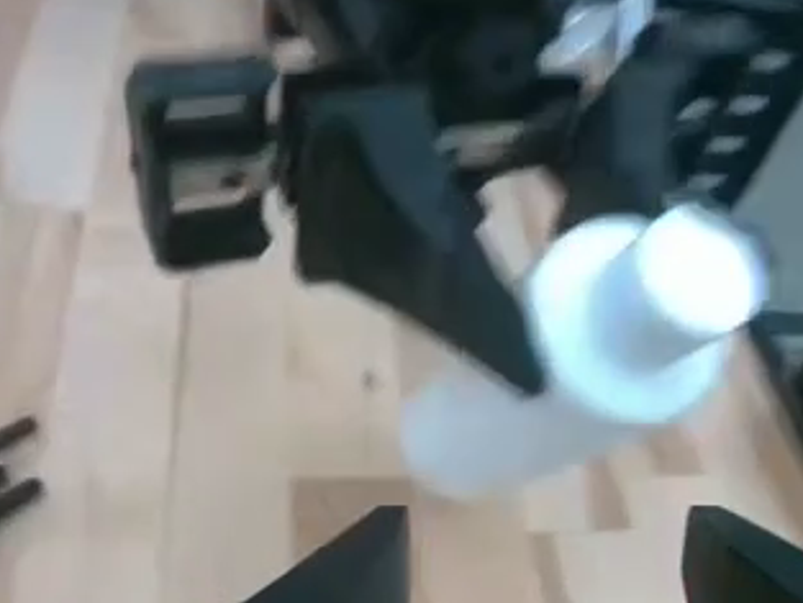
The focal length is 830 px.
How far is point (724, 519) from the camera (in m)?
0.101
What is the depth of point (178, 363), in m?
0.336
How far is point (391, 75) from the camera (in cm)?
21.7
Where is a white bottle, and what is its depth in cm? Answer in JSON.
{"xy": [645, 288], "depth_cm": 16.3}
